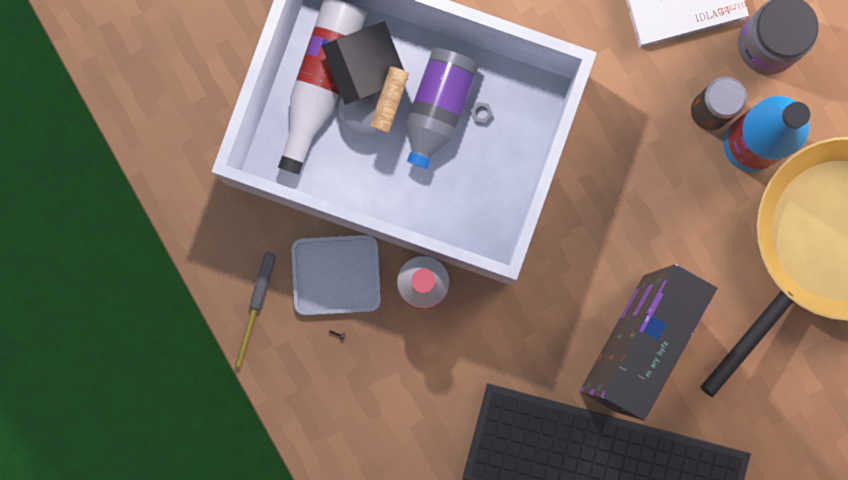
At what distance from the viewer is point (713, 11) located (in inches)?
95.63

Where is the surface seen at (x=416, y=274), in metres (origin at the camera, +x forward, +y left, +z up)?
(2.278, 0.009, -0.043)

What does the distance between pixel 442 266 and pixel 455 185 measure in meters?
0.157

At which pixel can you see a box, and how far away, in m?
(648, 341), 2.117 m

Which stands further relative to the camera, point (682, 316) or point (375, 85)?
point (375, 85)

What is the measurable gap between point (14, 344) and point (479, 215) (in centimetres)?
113.9

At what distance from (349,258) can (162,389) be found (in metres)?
0.897

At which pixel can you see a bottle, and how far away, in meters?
(317,81), 2.386 meters

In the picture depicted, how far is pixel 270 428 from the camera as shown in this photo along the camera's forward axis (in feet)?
7.945

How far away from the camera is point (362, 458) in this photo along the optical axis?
7.937 feet

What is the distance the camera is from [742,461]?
2.405 metres

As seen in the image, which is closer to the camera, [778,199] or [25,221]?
[778,199]

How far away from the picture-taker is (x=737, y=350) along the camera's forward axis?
2366 millimetres

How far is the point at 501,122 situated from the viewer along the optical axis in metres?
2.444

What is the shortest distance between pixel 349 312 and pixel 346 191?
0.528 feet

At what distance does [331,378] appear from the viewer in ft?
7.959

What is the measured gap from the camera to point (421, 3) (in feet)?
7.520

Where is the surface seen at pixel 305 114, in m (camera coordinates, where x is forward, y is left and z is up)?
(2.391, 0.154, 0.163)

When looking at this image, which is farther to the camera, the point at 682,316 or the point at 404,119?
the point at 404,119
